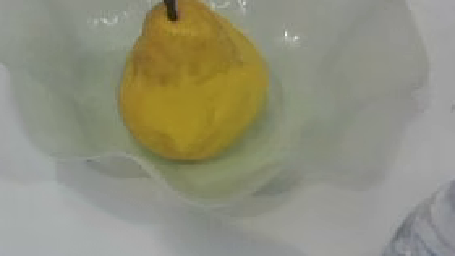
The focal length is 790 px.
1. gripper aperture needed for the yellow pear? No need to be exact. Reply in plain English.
My estimate is 65mm.
